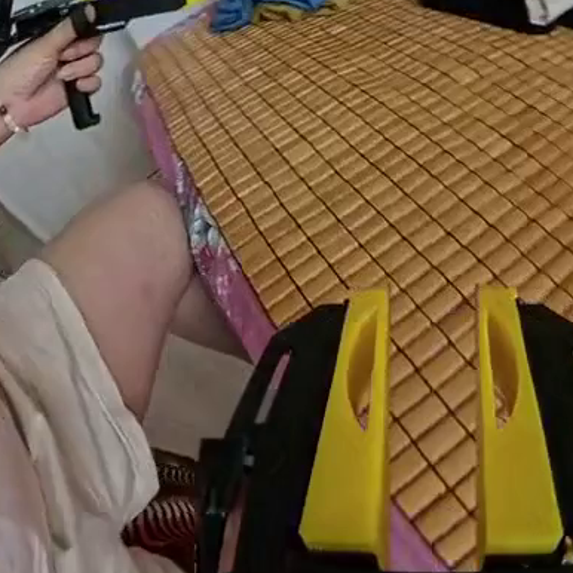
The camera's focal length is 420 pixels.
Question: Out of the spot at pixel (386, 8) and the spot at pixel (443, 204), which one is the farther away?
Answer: spot at pixel (386, 8)

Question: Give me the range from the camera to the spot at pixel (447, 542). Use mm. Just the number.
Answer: 279

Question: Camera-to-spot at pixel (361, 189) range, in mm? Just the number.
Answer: 506

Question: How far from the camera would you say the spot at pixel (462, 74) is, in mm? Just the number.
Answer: 575

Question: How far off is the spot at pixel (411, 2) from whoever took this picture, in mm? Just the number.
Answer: 775

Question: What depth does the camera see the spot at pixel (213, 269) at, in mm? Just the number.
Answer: 557

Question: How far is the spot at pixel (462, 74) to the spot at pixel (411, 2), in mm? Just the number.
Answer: 353

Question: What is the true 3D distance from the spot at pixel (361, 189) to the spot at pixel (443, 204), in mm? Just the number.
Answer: 106

